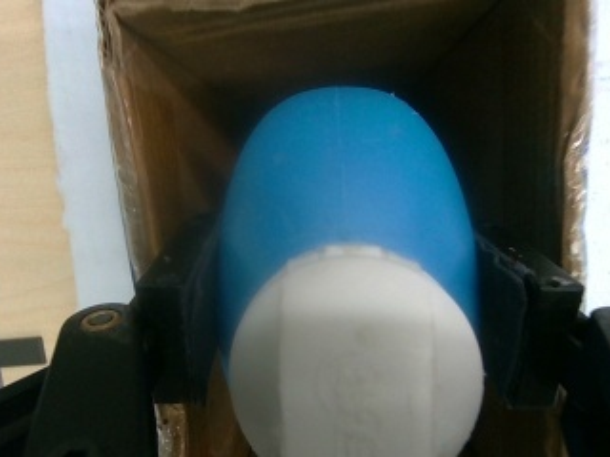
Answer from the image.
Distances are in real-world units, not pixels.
Q: What's the spatial distance between the point at [382, 179] and the point at [12, 84]?
A: 304 millimetres
Q: Estimate depth: the point at [140, 334].
A: 68 millimetres
Q: Which is the more faraway one, the point at [183, 273] or the point at [75, 195]?
A: The point at [75, 195]
Q: camera distance: the point at [382, 179] less than the point at [77, 23]? Reply YES or NO.
A: YES
